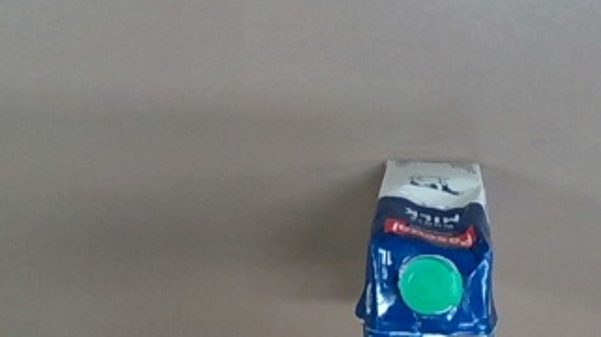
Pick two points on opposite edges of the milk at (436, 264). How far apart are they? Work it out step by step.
Real span ≈ 6.8 cm
Edge pixels: (367, 264), (491, 264)
Apparent span = 491 - 367 = 124 px
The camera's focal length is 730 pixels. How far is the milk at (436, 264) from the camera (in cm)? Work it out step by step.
Distance from the camera = focal length × real span / apparent span = 730 × 6.8 / 124 = 40.0 cm
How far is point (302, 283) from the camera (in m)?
0.615
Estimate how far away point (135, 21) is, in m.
0.583
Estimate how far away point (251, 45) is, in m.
0.581
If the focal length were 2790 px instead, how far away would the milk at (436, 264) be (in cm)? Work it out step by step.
Distance from the camera = focal length × real span / apparent span = 2790 × 6.8 / 124 = 153.0 cm
